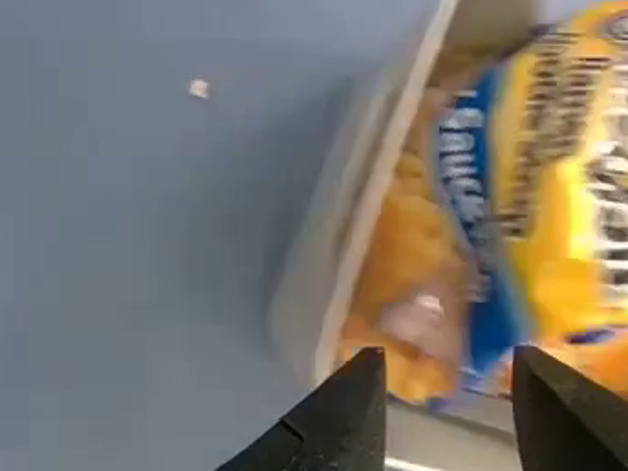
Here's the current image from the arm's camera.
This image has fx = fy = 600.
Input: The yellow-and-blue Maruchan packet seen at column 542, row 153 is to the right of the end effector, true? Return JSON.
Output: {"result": true}
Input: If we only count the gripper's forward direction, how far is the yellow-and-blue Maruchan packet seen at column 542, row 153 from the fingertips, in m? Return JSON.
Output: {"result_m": 0.046}
